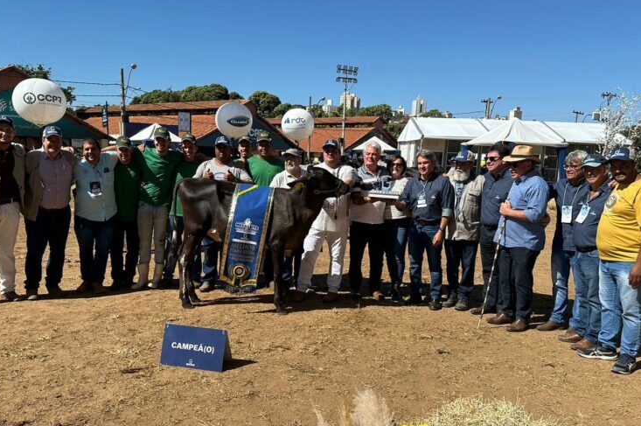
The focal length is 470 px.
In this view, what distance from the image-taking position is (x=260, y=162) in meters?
6.90

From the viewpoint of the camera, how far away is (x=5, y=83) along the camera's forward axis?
31630 mm

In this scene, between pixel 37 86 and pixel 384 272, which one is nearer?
pixel 37 86

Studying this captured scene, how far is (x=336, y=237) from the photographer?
630 centimetres

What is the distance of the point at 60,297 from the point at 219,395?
3.58m

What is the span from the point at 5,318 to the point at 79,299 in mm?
954

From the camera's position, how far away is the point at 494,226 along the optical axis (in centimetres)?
594

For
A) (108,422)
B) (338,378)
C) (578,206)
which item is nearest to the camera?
(108,422)

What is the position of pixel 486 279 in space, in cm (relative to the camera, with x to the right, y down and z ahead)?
(223, 89, 641)

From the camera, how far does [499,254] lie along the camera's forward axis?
5928mm

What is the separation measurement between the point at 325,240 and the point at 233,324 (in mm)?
1920

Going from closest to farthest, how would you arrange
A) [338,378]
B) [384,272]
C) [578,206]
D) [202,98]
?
[338,378]
[578,206]
[384,272]
[202,98]

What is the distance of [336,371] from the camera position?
436cm

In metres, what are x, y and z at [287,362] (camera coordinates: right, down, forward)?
(-0.32, 1.43, 4.48)

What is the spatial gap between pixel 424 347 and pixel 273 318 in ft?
5.92

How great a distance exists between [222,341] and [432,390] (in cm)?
189

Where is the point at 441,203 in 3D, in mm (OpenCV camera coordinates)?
(1577, -127, 6222)

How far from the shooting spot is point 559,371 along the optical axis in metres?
4.64

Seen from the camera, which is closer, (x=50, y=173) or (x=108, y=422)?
(x=108, y=422)

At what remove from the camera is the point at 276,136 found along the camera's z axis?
3990 centimetres

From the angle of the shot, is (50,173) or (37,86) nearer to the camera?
(50,173)

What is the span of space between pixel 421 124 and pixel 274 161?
30.1 m

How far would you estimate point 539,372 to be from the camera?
460 cm
